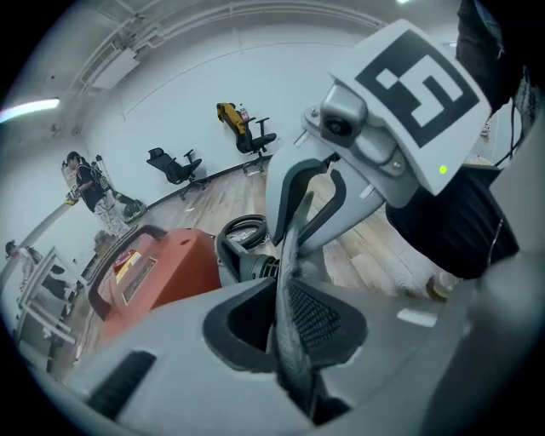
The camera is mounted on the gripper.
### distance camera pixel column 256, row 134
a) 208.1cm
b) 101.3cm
a)

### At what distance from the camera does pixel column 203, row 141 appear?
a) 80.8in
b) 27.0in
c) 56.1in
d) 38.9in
a)

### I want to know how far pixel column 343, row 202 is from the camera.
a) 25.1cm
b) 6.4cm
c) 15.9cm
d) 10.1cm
d)

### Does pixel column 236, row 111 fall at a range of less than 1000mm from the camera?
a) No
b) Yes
a)

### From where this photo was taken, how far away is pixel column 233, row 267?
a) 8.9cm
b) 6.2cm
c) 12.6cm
c)

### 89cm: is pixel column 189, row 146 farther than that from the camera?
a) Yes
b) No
a)

